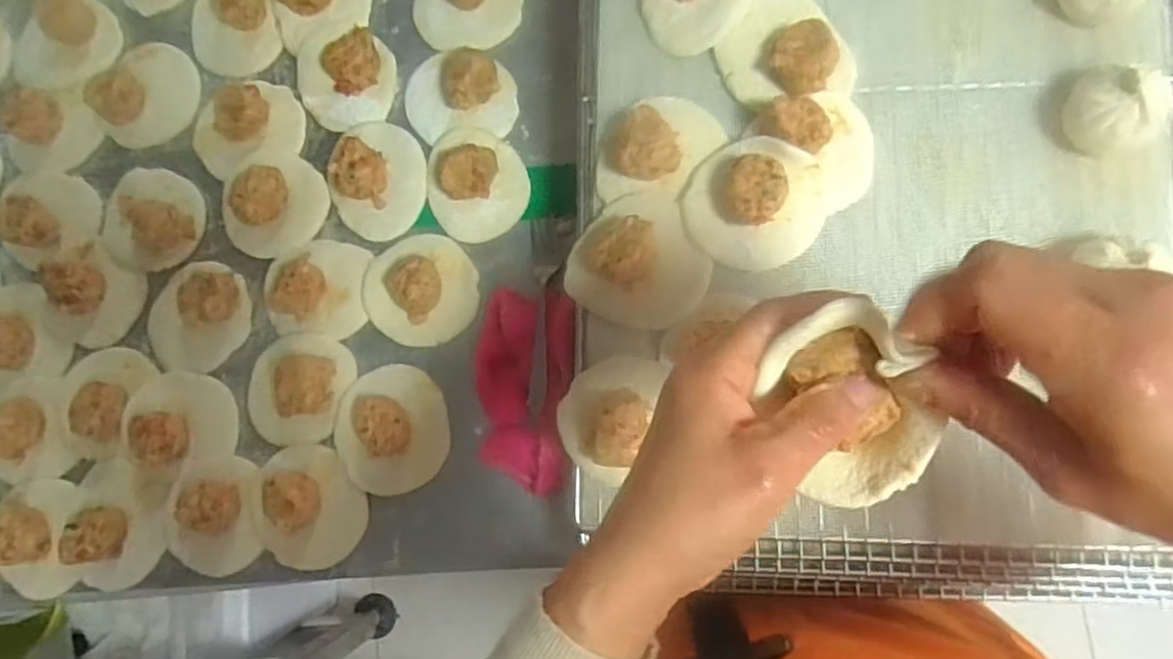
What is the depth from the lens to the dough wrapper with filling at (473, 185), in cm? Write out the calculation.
Edge pixels: (477, 128), (477, 244)
Actual span across the line of sight ≈ 8.9 cm
Apparent span = 244 − 128 = 116 px
Focal length ≈ 700 px
Depth = focal length × actual span ÷ apparent span = 700 × 8.9 ÷ 116 = 53.7 cm
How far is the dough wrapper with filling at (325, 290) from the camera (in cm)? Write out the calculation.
Edge pixels: (263, 287), (362, 287)
Actual span across the line of sight ≈ 7.7 cm
Apparent span = 362 − 263 = 99 px
Depth = focal length × actual span ÷ apparent span = 700 × 7.7 ÷ 99 = 54.4 cm
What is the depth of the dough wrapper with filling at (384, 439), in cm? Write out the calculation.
Edge pixels: (392, 364), (392, 496)
Actual span across the line of sight ≈ 9.9 cm
Apparent span = 496 − 364 = 132 px
Depth = focal length × actual span ÷ apparent span = 700 × 9.9 ÷ 132 = 52.5 cm
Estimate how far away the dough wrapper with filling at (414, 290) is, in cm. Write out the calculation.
Edge pixels: (362, 291), (479, 291)
Actual span across the line of sight ≈ 9.0 cm
Apparent span = 479 − 362 = 117 px
Depth = focal length × actual span ÷ apparent span = 700 × 9.0 ÷ 117 = 53.8 cm
